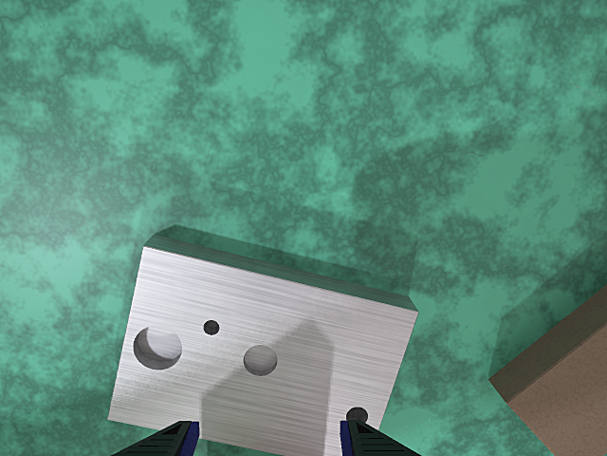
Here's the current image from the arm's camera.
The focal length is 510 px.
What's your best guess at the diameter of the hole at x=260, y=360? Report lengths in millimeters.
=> 18 millimeters
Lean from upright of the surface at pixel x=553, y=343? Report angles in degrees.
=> 0°
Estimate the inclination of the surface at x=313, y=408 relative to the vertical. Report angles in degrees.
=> 90°
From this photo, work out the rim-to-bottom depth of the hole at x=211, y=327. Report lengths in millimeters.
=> 9 millimeters
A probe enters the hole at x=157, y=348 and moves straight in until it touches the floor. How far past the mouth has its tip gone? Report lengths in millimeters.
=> 9 millimeters
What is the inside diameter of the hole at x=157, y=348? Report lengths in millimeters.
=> 25 millimeters
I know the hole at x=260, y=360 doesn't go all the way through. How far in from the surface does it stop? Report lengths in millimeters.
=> 5 millimeters
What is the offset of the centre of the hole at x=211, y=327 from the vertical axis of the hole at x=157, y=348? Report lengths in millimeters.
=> 30 millimeters
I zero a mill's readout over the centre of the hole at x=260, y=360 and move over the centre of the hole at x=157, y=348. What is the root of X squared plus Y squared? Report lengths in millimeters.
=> 53 millimeters
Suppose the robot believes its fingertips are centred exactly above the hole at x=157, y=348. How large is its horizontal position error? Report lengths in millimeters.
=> 63 millimeters
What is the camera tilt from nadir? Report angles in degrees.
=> 14°
